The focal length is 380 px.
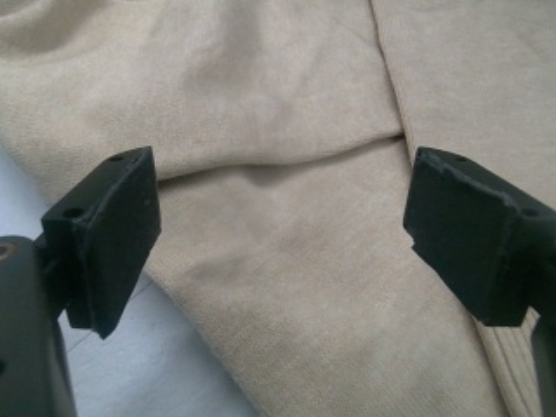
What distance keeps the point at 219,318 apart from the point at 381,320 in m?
0.058

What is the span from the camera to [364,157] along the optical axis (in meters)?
0.180

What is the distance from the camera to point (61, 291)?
0.074 m

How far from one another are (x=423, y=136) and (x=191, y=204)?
113 millimetres

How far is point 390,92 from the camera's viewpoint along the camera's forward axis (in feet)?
0.645

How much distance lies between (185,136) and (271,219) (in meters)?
0.053

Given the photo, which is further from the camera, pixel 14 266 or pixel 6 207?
pixel 6 207

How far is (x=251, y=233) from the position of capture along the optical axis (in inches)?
6.00

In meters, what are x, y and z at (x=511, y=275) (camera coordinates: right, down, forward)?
(0.049, 0.014, 0.081)

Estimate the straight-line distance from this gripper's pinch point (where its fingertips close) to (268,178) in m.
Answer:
0.061

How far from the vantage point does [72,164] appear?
0.499 ft

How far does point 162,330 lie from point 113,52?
0.494ft

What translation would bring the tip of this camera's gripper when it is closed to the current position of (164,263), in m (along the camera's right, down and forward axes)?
(-0.040, 0.024, 0.027)

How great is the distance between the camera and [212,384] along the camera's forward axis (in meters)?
0.132

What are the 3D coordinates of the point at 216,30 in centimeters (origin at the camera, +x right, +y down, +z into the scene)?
(-3.3, -9.4, 19.8)

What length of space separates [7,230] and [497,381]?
196 millimetres

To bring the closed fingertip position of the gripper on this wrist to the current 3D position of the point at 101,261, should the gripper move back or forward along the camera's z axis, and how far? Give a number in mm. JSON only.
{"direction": "back", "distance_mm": 32}

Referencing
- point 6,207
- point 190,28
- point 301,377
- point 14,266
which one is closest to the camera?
point 14,266

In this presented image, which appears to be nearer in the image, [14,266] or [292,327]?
[14,266]

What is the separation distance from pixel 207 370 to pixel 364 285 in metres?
0.066

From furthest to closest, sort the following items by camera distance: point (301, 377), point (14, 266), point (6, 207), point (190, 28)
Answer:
point (190, 28) > point (6, 207) > point (301, 377) > point (14, 266)

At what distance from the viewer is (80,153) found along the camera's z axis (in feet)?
0.507

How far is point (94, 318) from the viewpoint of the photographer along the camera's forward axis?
3.09 inches

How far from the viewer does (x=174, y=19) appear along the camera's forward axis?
0.209 meters

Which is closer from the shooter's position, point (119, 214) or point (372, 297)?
point (119, 214)

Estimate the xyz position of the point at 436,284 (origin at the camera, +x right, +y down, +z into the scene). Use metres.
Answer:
(0.061, 0.029, 0.148)

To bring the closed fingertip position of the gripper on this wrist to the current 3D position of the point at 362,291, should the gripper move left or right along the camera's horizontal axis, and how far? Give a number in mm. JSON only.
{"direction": "right", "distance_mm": 33}
